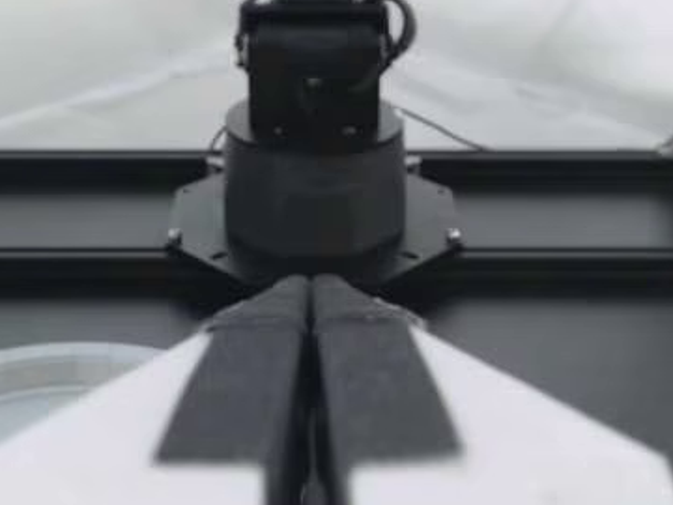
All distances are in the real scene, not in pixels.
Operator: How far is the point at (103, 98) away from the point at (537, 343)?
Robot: Looks like 49.3 centimeters.
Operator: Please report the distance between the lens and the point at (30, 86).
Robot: Estimated at 103.1 centimeters.
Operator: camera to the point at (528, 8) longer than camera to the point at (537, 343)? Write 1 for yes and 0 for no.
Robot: 1
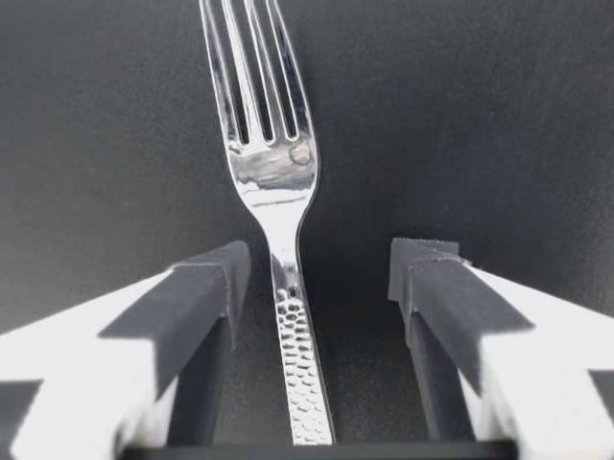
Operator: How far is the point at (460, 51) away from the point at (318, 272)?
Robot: Looks like 7.1 centimeters.
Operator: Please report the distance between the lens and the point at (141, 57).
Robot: Estimated at 16.9 centimeters.
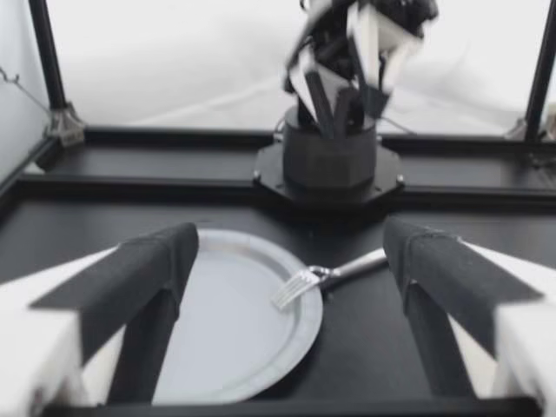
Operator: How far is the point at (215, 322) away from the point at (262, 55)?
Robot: Looks like 55.5 centimeters.
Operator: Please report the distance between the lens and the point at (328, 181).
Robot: Estimated at 69.4 centimeters.
